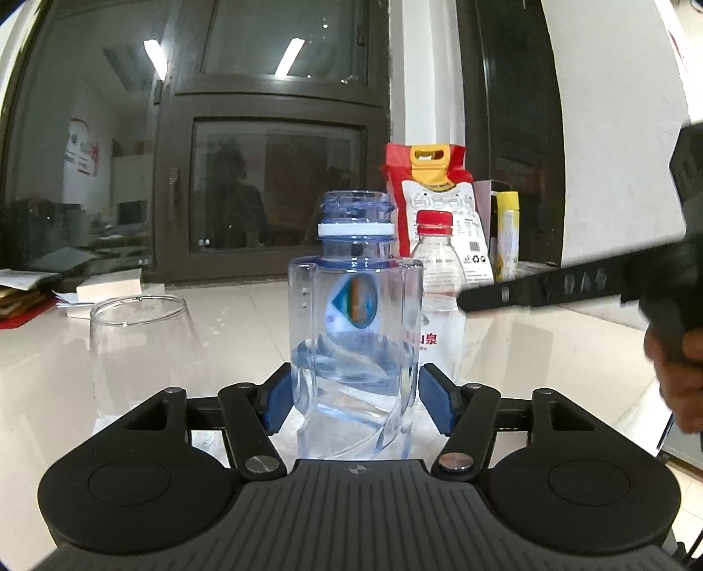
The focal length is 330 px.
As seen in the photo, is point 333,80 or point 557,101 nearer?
point 557,101

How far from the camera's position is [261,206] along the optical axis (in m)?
0.913

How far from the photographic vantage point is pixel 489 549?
3.6 cm

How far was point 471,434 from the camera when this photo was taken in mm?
72

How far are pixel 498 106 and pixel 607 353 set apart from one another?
781 millimetres

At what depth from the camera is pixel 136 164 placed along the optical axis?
0.733 metres

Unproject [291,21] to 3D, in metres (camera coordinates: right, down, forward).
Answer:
(-0.231, -0.884, 0.802)

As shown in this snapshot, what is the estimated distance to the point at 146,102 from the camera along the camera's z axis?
2.290 feet

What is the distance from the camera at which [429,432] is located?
23.9 centimetres

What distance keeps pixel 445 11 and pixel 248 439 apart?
4.366 ft

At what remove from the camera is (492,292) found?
172 millimetres

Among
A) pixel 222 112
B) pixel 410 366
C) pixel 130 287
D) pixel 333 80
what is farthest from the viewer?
pixel 333 80

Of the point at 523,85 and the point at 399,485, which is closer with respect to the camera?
the point at 399,485

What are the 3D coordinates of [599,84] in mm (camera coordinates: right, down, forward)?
(505, -437, 458)

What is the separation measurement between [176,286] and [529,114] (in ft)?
3.564

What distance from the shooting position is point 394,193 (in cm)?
73.9

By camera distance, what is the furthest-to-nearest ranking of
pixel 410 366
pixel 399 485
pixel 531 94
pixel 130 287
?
pixel 531 94, pixel 130 287, pixel 410 366, pixel 399 485

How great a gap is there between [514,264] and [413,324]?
667 millimetres

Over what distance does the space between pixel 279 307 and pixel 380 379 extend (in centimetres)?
56.8

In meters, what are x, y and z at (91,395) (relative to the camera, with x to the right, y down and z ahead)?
(-0.295, 0.116, 0.257)

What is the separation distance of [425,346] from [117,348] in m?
0.228

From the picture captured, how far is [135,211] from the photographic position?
76.2cm

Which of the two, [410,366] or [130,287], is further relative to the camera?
[130,287]
